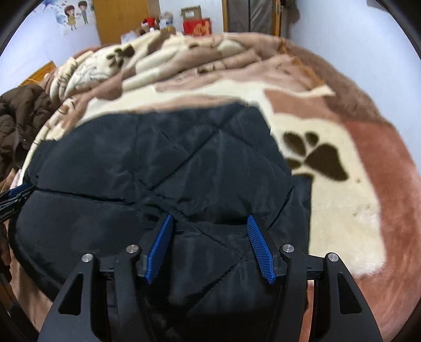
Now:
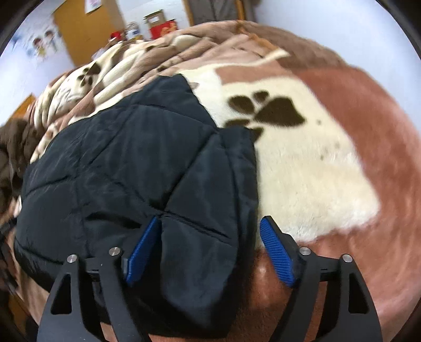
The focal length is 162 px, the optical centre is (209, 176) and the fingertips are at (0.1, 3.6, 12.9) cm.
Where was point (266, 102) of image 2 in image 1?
[316, 147]
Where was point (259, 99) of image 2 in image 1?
[310, 142]
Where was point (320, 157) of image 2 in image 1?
[354, 214]
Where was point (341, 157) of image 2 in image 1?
[368, 216]
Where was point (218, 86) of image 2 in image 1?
[270, 114]
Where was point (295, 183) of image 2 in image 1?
[333, 234]
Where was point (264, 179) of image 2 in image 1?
[311, 227]
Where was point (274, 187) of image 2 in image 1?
[317, 235]
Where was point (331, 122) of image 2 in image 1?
[366, 182]
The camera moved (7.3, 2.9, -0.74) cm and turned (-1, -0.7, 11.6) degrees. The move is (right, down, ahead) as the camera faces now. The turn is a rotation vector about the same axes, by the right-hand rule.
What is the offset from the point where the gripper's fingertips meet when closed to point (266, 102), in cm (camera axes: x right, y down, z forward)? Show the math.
In image 1: (316, 147)
Lens distortion: too large to triangulate
Depth: about 21.6 cm
Right of the camera: about 8.5 cm
Down from the camera: about -11.1 cm
From the fingertips = (right, down, depth) - fingertips = (8.5, -11.1, 21.6) - (0.1, 3.6, 12.9) = (8.4, -14.7, 8.7) cm
Between the fingers? no
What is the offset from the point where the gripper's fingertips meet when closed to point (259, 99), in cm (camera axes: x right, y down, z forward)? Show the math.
In image 1: (310, 142)
Lens distortion: too large to triangulate
Depth: about 22.4 cm
Right of the camera: about 7.8 cm
Down from the camera: about -12.0 cm
From the fingertips = (right, down, depth) - fingertips = (7.8, -12.0, 22.4) - (0.1, 3.6, 12.9) = (7.7, -15.6, 9.5) cm
Between the fingers? no
